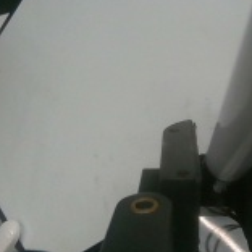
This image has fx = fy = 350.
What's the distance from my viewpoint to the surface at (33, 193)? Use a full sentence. The surface at (33, 193) appears at a camera distance of 175 mm.
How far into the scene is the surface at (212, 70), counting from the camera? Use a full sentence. From the viewpoint of this photo, the surface at (212, 70) is 132 mm away.
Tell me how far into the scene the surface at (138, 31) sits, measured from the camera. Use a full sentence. The distance between the lens and the surface at (138, 31) is 163 mm.
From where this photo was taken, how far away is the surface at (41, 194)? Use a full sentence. The camera is separated from the surface at (41, 194) by 172 mm.
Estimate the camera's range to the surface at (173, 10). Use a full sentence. From the lens, the surface at (173, 10) is about 153 mm away.
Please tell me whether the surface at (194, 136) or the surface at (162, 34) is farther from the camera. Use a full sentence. Of the surface at (194, 136) and the surface at (162, 34), the one with the larger depth is the surface at (162, 34).
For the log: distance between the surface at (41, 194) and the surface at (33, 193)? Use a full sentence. Going straight from the surface at (41, 194) to the surface at (33, 193) covers 6 mm.
